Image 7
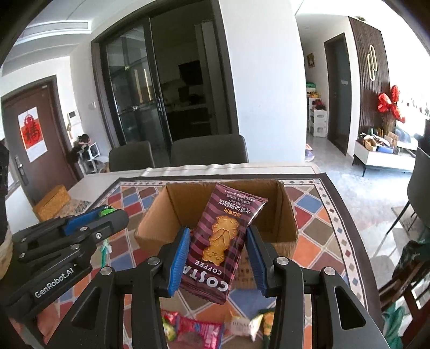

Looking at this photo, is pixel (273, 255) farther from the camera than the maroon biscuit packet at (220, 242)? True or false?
false
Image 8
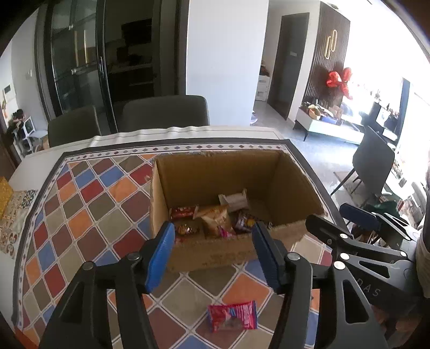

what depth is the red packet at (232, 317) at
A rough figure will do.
0.20 m
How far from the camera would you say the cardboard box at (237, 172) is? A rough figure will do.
0.30 m
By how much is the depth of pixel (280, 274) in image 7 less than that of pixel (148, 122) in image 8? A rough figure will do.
0.55 m
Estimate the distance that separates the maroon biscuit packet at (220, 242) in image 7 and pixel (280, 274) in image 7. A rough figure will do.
0.05 m
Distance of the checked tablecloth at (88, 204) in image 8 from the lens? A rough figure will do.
0.35 m
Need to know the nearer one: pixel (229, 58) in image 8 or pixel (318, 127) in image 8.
pixel (229, 58) in image 8
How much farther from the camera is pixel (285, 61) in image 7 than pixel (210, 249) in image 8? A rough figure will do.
0.77 m
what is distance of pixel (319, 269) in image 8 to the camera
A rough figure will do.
0.07 m
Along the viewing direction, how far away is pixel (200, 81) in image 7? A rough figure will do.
3.03 m
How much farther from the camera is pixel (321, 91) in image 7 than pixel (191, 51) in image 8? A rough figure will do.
1.69 m
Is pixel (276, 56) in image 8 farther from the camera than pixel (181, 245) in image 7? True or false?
true
